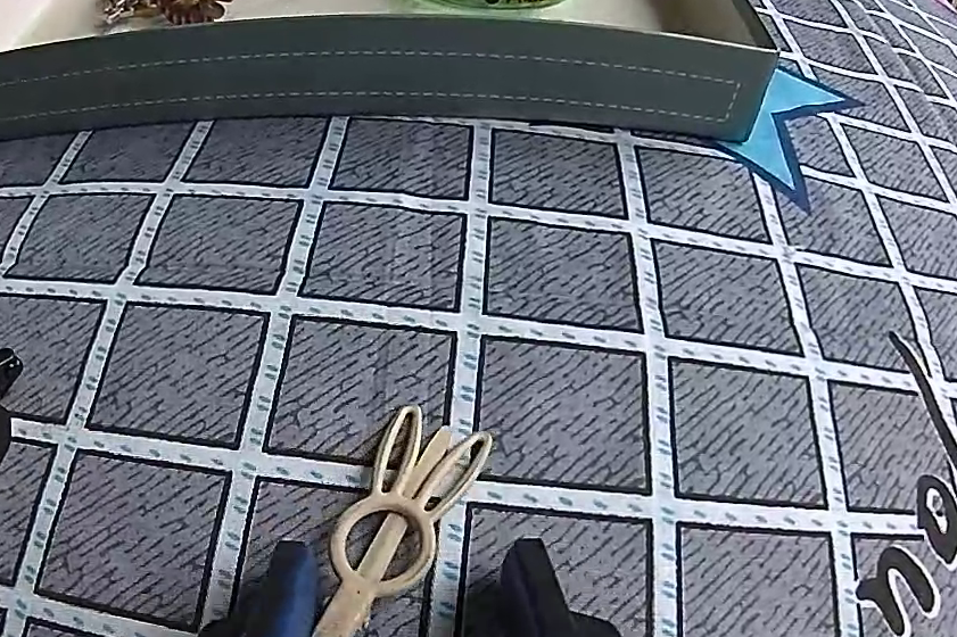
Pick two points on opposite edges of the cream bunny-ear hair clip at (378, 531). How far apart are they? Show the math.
Actual span ≈ 2.0 cm
Endpoints: (343, 513), (435, 560)
Apparent span = √((435 − 343)² + (560 − 513)²) = 103 px
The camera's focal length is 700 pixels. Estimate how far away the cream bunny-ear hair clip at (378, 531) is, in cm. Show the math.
Depth = focal length × actual span ÷ apparent span = 700 × 2.0 ÷ 103 = 13.6 cm
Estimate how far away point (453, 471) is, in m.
0.141
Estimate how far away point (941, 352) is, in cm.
15.4
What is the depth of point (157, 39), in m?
0.174
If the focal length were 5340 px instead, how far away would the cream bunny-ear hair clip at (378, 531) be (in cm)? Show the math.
Depth = focal length × actual span ÷ apparent span = 5340 × 2.0 ÷ 103 = 103.7 cm
